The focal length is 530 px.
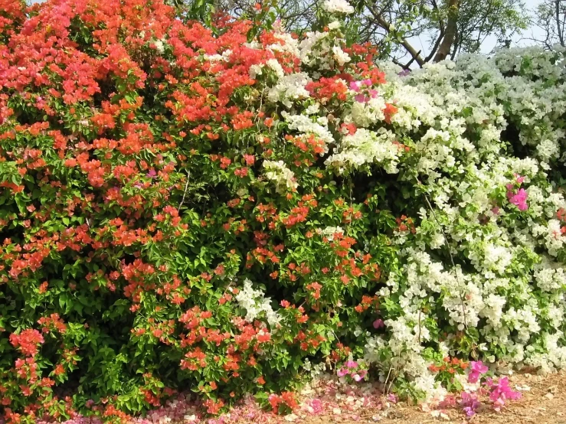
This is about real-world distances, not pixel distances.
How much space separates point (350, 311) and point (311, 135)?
3.85 ft

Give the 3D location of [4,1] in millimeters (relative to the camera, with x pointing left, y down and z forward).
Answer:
(2000, -1509, 3814)

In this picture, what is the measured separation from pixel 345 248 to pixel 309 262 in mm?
240

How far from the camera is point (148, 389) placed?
321 centimetres

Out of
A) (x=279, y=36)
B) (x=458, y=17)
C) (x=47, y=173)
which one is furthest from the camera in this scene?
(x=458, y=17)

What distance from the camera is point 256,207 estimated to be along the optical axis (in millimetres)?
3248

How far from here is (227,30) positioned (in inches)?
178

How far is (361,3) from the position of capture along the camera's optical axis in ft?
14.5

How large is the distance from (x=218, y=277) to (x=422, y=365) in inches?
55.9

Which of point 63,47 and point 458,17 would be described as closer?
point 63,47

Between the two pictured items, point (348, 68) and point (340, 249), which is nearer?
point (340, 249)

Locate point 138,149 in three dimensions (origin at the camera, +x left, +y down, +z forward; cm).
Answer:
(87, -37, 319)

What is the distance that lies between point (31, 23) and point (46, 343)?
84.4 inches

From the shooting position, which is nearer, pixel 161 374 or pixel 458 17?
pixel 161 374

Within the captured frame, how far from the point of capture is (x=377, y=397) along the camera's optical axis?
11.3ft

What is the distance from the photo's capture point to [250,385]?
10.8ft

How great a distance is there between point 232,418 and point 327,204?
1458mm

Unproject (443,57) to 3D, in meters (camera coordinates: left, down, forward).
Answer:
(-2.83, -2.74, 9.39)

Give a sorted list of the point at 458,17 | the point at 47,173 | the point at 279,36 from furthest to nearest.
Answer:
the point at 458,17 → the point at 279,36 → the point at 47,173

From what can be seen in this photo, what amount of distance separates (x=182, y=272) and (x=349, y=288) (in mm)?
1045

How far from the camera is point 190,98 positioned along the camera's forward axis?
357cm

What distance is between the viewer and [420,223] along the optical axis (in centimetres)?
363

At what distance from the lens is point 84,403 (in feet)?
10.8
